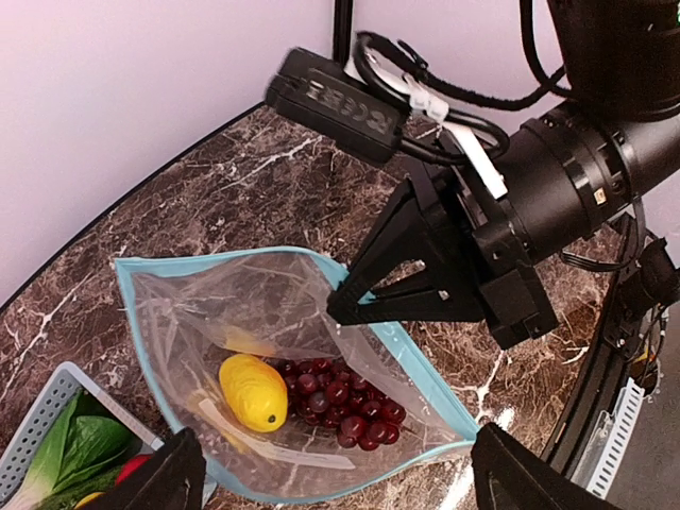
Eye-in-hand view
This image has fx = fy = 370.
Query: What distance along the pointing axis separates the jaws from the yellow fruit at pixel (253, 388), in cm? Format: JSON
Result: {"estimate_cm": 15.1}
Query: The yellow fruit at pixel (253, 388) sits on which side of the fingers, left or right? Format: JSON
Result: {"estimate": "left"}
